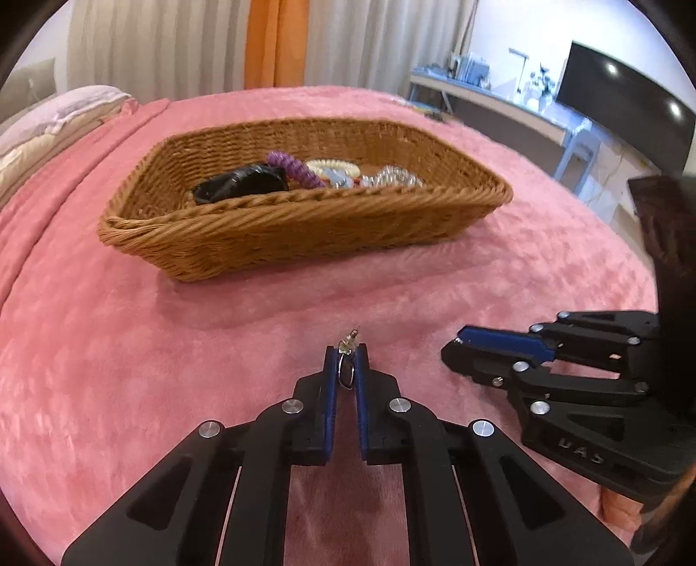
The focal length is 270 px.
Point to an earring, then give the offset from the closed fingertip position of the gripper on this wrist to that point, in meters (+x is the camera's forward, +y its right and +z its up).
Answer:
(347, 348), offset (-0.003, 0.000, 0.005)

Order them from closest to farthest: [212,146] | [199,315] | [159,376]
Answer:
[159,376] < [199,315] < [212,146]

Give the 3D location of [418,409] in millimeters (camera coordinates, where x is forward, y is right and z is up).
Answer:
(75, 22, -38)

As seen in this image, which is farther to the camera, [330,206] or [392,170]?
[392,170]

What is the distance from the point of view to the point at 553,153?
38.63 inches

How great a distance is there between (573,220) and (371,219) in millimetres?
438

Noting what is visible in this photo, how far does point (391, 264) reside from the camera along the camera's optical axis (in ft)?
0.608

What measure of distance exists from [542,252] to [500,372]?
0.207 metres

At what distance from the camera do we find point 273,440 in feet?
0.203

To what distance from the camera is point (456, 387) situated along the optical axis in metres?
0.126

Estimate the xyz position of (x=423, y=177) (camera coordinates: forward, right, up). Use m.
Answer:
(0.260, 0.080, 0.118)

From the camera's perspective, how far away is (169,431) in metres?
0.091

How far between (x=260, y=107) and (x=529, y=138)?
4.868 feet

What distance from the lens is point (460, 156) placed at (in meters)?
0.220

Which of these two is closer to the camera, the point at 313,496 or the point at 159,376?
the point at 313,496

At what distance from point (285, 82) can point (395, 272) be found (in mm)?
1932

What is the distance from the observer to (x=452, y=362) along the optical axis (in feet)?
0.433

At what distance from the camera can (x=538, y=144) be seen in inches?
42.25
